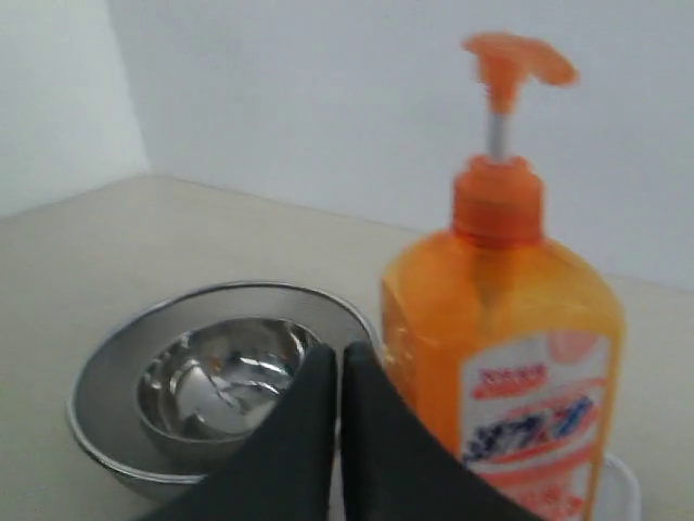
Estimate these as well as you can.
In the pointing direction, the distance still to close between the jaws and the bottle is 77 millimetres.
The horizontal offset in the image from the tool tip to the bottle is 62 millimetres right.
